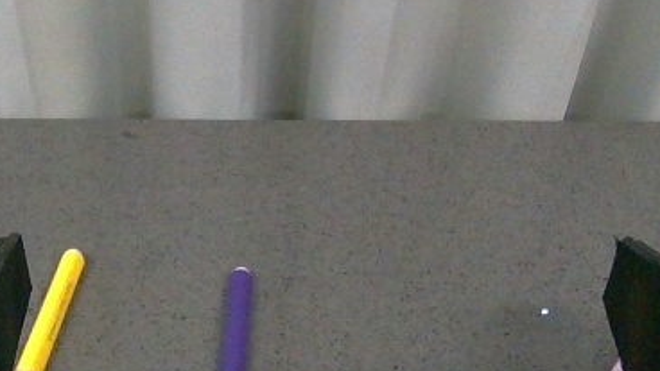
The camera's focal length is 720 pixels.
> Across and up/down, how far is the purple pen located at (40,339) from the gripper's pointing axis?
0.126m to the left / 0.247m down
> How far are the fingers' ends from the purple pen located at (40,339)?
Approx. 0.350m
